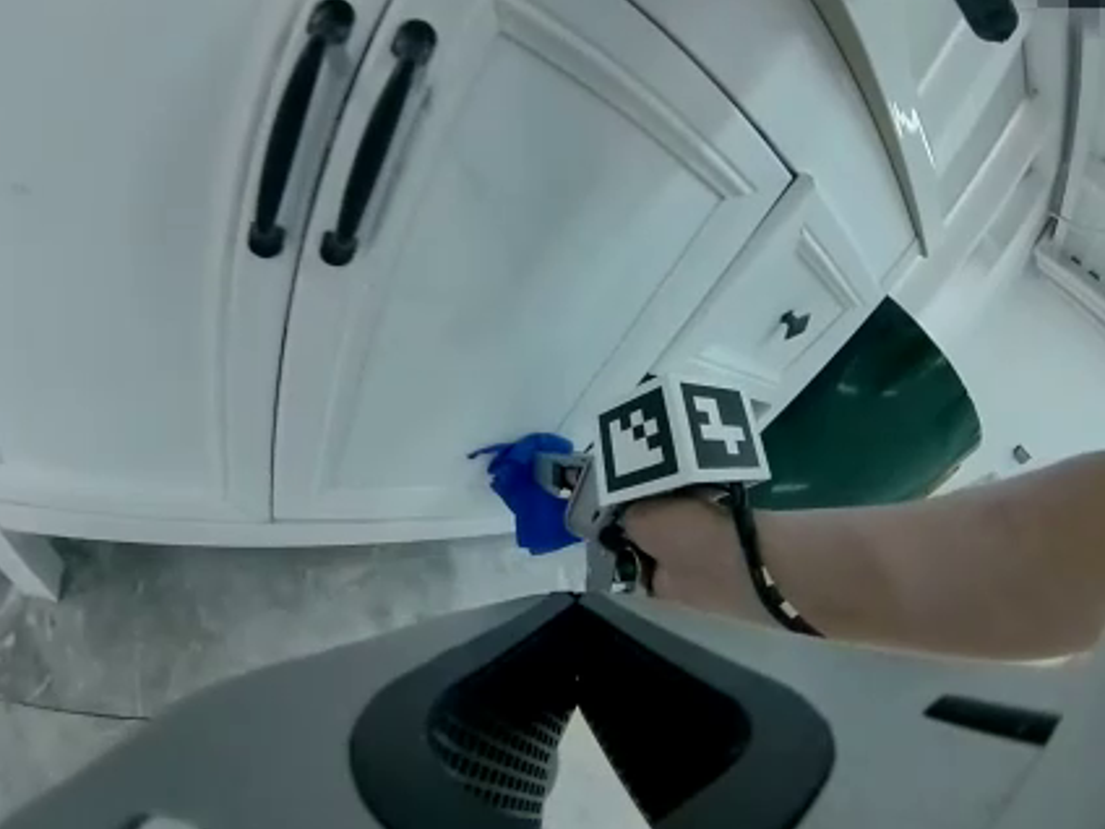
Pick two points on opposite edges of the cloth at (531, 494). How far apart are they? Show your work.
True size ≈ 10.8 cm
Endpoints: (518, 441), (547, 554)
Apparent size = √((547 - 518)² + (554 - 441)²) = 117 px
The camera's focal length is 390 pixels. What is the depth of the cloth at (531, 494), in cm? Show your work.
Distance from the camera = focal length × true size / apparent size = 390 × 10.8 / 117 = 36.0 cm
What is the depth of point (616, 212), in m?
0.244
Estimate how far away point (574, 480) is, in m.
0.287
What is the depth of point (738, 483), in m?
0.210
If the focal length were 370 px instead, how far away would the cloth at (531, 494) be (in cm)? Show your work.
Distance from the camera = focal length × true size / apparent size = 370 × 10.8 / 117 = 34.2 cm
